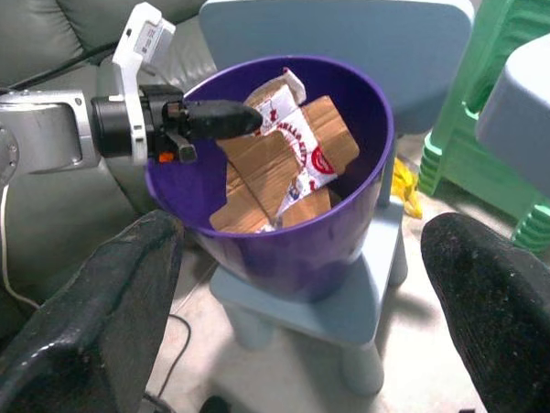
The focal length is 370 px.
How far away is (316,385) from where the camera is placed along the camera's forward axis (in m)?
0.793

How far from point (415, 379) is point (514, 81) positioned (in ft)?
2.449

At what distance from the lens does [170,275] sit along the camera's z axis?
0.091 metres

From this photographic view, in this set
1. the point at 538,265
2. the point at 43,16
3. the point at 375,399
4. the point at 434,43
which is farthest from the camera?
the point at 43,16

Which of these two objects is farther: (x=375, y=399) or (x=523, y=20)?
(x=375, y=399)

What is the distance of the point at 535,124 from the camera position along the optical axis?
16.2 cm

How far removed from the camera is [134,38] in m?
0.271

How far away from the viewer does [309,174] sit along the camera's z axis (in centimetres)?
47.1

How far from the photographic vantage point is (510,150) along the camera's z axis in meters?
0.179

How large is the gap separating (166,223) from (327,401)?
2.632 feet

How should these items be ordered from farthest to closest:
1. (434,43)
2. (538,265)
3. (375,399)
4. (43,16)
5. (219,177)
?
1. (43,16)
2. (375,399)
3. (219,177)
4. (434,43)
5. (538,265)

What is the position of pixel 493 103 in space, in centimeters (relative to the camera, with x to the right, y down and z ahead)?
(10.8, -5.1, 18.0)

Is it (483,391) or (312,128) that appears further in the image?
(312,128)

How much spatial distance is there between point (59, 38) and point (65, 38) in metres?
0.012

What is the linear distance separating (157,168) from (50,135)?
0.202 m

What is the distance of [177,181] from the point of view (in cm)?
49.4

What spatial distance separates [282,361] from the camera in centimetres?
83.4

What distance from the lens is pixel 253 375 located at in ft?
2.721

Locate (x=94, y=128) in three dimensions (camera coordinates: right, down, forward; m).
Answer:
(-0.137, -0.059, 0.281)

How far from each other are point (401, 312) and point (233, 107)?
666 millimetres

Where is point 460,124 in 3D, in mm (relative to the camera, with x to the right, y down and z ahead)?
(394, -175, 778)

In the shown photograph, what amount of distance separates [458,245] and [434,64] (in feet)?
1.479

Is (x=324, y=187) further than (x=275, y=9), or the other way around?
(x=324, y=187)
